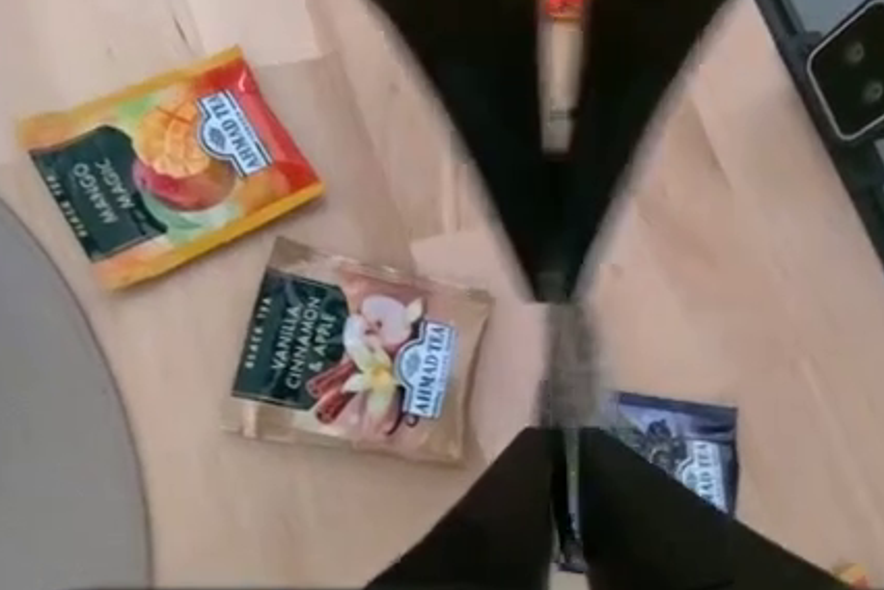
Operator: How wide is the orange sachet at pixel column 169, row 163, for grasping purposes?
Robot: It's about 7.5 centimetres across.
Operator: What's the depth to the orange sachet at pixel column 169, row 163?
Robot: Roughly 22.0 centimetres from the viewpoint.
